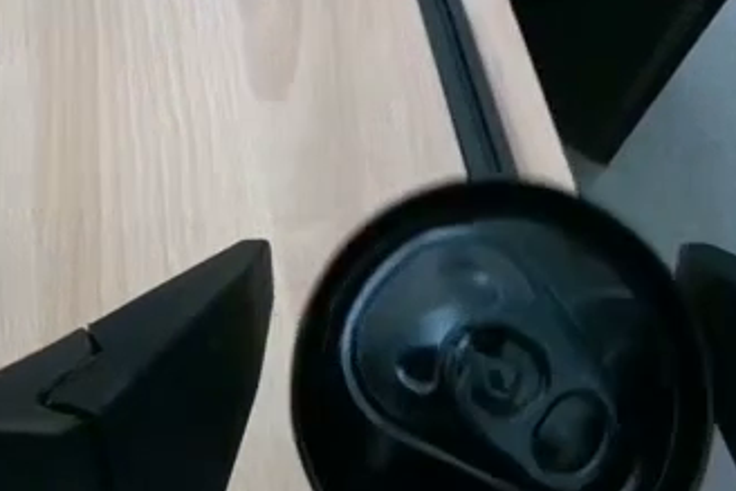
Would the light wood board @ (185,104) have to move leftward in the picture to reach its centre?
no
Which side edge of the image is the light wood board @ (185,104) not close to, right or left?
right
